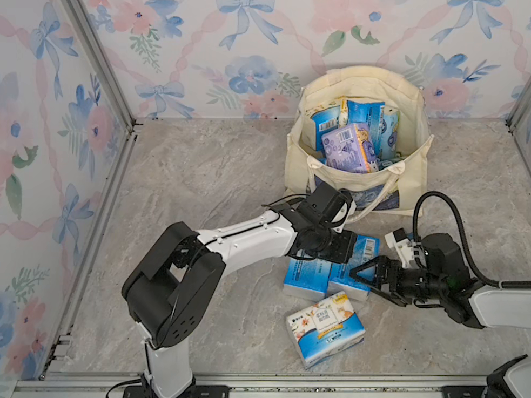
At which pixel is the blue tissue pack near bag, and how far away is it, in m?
(326, 120), 0.955 m
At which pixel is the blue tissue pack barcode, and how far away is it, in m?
(358, 113), 0.904 m
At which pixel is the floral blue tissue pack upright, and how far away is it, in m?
(389, 118), 0.963 m
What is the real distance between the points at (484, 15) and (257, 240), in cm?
83.2
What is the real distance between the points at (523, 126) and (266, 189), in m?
0.82
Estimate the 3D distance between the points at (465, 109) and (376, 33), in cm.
41.1
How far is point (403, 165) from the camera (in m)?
0.78
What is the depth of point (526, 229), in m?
1.01
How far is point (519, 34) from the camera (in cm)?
104.9
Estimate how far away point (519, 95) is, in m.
1.21
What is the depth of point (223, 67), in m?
1.13
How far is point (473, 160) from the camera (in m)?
1.15
